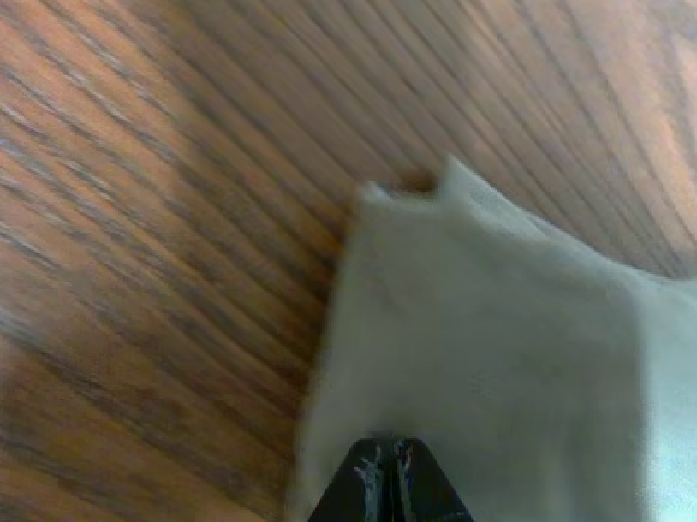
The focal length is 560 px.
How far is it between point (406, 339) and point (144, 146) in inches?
3.06

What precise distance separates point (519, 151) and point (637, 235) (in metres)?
0.055

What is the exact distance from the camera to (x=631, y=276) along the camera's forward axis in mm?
172

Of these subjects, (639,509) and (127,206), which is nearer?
(127,206)

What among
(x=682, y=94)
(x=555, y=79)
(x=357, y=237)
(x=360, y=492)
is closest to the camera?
(x=360, y=492)

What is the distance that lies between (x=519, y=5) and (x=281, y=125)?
0.074 metres

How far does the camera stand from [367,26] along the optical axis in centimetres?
12.0

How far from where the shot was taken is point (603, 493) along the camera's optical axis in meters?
0.177

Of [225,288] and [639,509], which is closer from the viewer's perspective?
[225,288]

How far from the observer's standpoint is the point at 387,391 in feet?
0.462

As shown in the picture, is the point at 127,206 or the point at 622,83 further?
the point at 622,83

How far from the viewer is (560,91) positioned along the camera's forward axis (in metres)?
0.148

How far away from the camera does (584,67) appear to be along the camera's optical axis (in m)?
0.152

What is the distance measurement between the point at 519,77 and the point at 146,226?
98mm

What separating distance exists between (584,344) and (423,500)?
0.125 metres

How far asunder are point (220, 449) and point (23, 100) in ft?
0.225

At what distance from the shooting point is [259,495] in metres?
0.111

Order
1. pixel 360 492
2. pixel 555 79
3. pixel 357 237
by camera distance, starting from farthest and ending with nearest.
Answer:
1. pixel 555 79
2. pixel 357 237
3. pixel 360 492

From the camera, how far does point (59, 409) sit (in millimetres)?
95

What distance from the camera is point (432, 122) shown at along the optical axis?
0.128 metres

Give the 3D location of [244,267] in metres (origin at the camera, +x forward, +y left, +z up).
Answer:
(0.109, 0.020, -0.001)

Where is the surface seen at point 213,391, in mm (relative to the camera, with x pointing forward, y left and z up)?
(106, 25, -25)

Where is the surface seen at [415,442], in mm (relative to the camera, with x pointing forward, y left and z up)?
(88, -11, -29)
